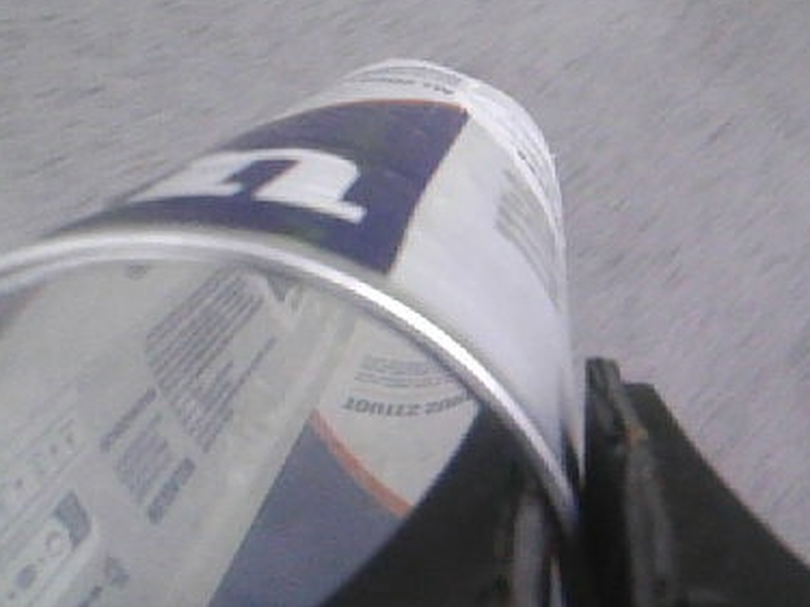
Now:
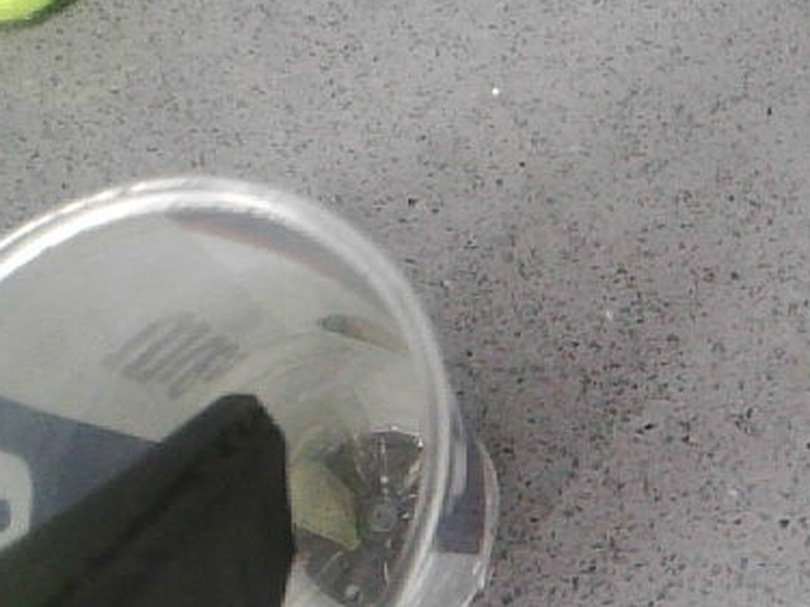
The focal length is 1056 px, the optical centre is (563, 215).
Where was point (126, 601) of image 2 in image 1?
on the gripper
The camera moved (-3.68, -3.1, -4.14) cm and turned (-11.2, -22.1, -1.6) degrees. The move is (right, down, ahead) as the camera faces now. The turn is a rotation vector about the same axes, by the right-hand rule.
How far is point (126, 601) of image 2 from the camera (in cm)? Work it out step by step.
In image 1: it moves with the camera, so can't triangulate
Estimated depth ≈ 7.8 cm
